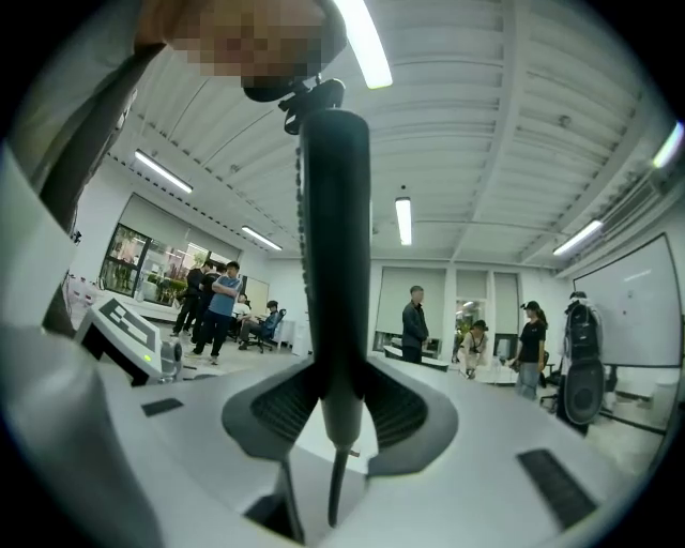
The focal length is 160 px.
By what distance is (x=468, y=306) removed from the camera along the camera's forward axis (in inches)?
116.07

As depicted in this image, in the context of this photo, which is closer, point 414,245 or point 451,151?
point 451,151

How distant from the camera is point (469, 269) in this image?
3099mm

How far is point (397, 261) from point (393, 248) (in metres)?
0.376

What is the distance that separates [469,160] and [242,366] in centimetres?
399.5

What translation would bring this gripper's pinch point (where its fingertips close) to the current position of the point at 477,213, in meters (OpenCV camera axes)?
(1.796, -0.896, 1.629)

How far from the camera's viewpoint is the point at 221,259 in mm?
3889

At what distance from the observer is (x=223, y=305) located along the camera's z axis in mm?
2065

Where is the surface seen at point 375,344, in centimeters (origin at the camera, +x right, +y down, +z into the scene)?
(69.1, 156.0, 350.6)

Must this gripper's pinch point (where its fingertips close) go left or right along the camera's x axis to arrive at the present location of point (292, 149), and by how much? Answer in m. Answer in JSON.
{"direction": "left", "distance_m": 0.589}

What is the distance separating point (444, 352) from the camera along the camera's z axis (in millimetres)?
2826

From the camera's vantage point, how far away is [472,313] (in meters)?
2.881

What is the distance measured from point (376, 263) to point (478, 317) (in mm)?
2658

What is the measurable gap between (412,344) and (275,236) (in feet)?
12.341

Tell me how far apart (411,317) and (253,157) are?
9.694 ft

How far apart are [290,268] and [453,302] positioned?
4.378 m

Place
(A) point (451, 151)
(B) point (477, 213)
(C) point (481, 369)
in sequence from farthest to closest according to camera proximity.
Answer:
(C) point (481, 369), (B) point (477, 213), (A) point (451, 151)

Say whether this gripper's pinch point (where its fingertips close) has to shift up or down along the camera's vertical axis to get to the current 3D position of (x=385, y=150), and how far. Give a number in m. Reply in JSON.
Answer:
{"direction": "up", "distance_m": 1.370}

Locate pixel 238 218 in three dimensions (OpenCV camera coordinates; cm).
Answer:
(-247.2, -132.5, 323.2)

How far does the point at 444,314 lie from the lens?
10.089ft

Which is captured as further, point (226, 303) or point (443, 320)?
point (443, 320)

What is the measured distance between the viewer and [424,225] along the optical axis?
8.328 ft

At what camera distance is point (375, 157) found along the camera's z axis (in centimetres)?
153.3

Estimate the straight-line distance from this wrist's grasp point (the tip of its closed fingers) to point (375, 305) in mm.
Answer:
3744

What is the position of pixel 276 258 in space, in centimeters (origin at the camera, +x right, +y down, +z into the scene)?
(-225.0, -57.9, 507.3)

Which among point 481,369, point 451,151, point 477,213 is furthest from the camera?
point 481,369

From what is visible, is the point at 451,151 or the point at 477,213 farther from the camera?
the point at 477,213
